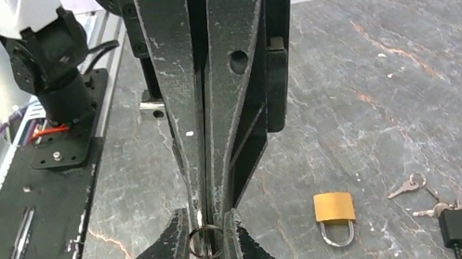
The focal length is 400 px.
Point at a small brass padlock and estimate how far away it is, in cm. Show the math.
Location: (334, 204)
Edges: (331, 192), (342, 247)
Size in pixels = √((342 − 331)² + (247 − 192)²) = 56 px
Physical size ≈ 5.3 cm
Distance from the camera = focal length × physical size ÷ size in pixels = 400 × 5.3 ÷ 56 = 37.9 cm
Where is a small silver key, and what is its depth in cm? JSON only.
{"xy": [410, 186], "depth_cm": 40.3}
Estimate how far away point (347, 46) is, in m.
0.574
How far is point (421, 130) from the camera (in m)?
0.450
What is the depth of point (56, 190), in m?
0.468
